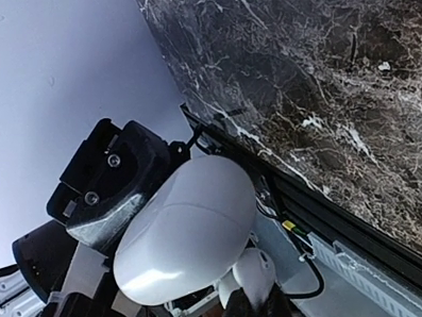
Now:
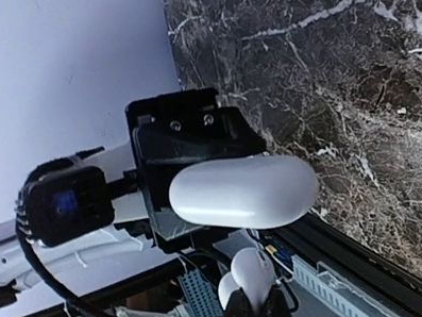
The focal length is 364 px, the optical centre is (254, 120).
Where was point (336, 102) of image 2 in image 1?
[305, 63]
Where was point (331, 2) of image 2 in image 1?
out of view
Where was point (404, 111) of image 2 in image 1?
[387, 66]
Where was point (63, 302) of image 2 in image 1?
hidden
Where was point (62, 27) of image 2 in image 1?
[31, 31]
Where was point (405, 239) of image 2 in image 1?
[420, 225]
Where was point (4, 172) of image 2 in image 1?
[11, 191]
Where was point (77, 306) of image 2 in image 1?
moved
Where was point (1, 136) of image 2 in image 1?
out of view
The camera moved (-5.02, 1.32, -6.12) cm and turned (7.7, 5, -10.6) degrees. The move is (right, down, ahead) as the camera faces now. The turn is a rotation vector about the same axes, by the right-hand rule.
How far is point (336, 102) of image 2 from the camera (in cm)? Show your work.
In image 1: (305, 63)
Lens distortion: small
With the camera's turn undone = (305, 63) rotated by (-7.7, -5, 10.6) degrees = (278, 120)
Shift in x = 278 - 336 = -58 px
Pixels from centre = 278 - 254 = 24 px
Depth = (focal length × move right - pixels from centre × move ahead) / shift = (364 × (-5.02) - 24 × (-6.12)) / (-58) = (-1827.28 - (-146.88)) / (-58) = -1680.4 / (-58) = 29.0 cm
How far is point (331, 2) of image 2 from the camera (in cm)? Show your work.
In image 1: out of view, so can't triangulate
Depth by eye ≈ 25.4 cm
